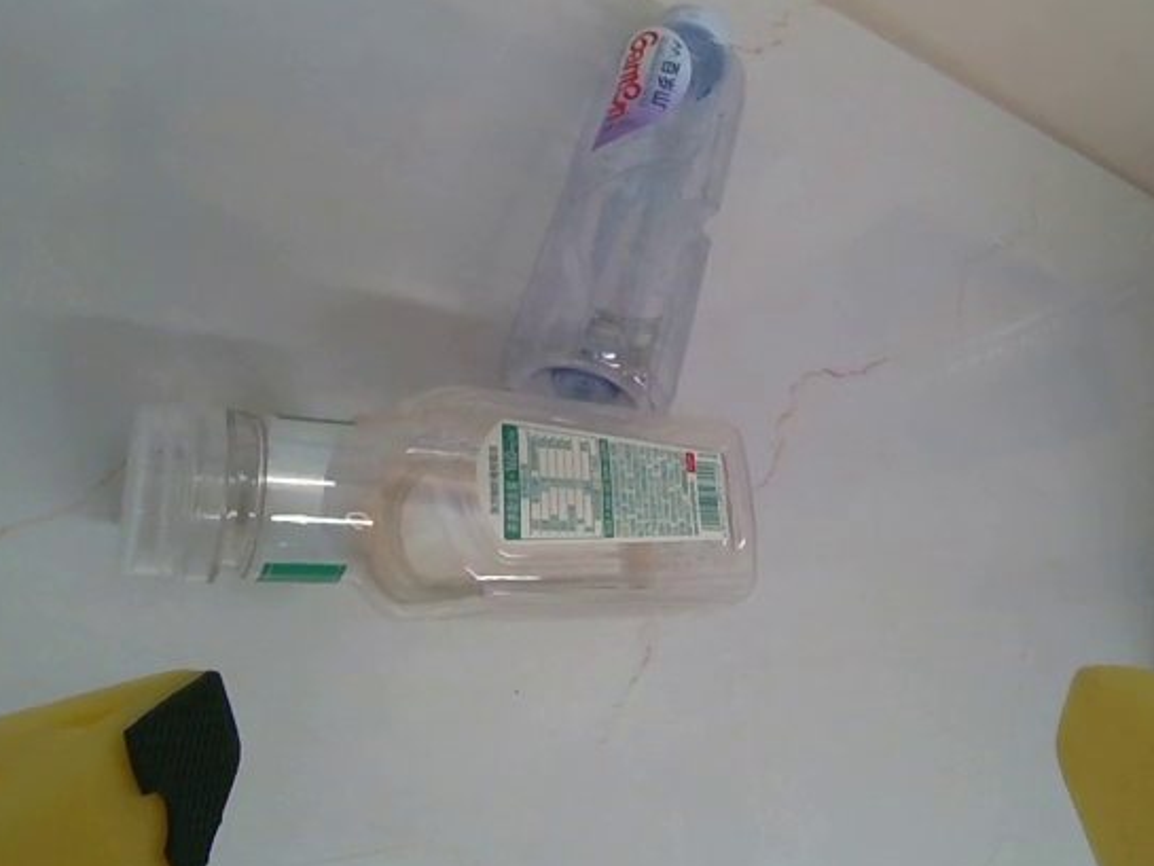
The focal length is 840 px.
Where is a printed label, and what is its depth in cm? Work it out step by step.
Position in the image: (560, 485)
Endpoints: (602, 437), (602, 538)
Size in the image = 538 - 437 = 101 px
Real size ≈ 2.7 cm
Depth = focal length · real size / size in the image = 840 · 2.7 / 101 = 22.5 cm
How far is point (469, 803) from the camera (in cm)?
22.9
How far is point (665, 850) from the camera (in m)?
0.257
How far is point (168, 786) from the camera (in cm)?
8.3
